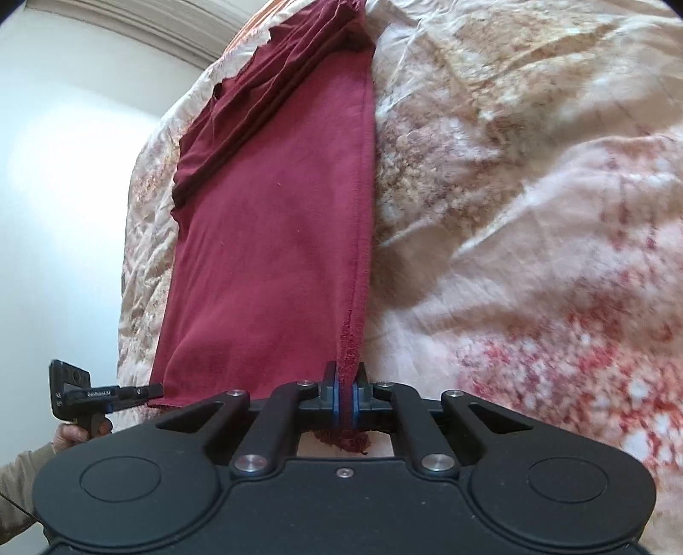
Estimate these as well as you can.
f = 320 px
Point [164, 293] nearer to the lens than the shirt seen at [273, 238]? True or false? -> False.
Find the distance between point [552, 162] and the camera. Report lengths in cm. -> 13.1 cm.
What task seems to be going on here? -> A dark red cloth seems to be getting folded or straightened on a bed-like surface with two grippers.
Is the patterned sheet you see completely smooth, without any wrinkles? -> No, the patterned sheet has visible wrinkles.
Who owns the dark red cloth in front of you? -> Can't tell from a photo.
